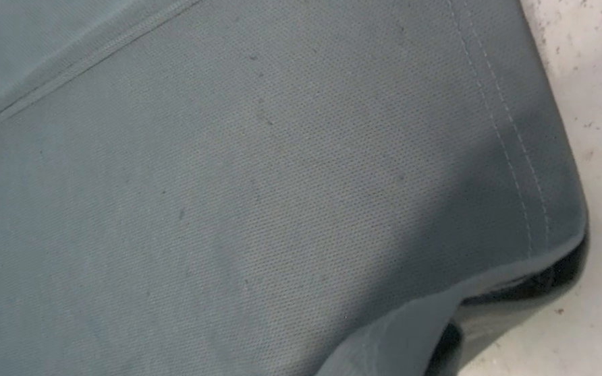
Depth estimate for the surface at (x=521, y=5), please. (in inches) Depth: 5.1 in.
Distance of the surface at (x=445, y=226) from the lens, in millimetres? Maybe 144 mm.
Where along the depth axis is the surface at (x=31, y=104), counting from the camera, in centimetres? The camera is 27.3 cm from the surface at (x=31, y=104).
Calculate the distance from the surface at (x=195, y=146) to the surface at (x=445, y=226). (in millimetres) About 113 mm.
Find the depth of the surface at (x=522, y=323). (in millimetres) 129 mm from the camera.
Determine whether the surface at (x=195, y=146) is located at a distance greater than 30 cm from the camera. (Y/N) N
